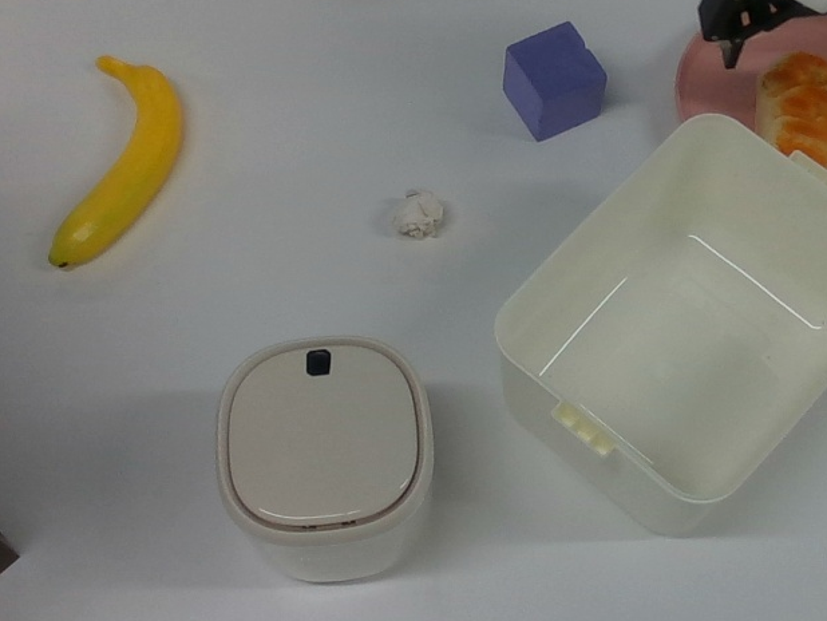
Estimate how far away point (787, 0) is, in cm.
82.4
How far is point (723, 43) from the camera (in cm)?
87.9
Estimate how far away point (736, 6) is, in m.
0.82
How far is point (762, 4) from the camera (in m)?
0.85
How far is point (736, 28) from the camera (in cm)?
85.6
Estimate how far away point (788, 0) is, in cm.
82.4
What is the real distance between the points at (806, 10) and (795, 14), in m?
0.008
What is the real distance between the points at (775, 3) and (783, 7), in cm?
0.6
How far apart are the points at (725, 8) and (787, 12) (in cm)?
4.4
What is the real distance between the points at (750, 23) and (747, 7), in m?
0.02
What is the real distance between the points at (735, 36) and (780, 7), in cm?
4.2
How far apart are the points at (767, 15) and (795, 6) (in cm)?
2.3
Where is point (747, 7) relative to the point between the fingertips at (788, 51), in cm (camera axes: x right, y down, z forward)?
-4.2, -2.1, -4.8
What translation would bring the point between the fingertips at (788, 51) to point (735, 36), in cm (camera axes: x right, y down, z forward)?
-5.1, 0.0, -4.8
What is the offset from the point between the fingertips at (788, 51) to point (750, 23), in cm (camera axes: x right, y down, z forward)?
-4.3, -0.7, -6.1
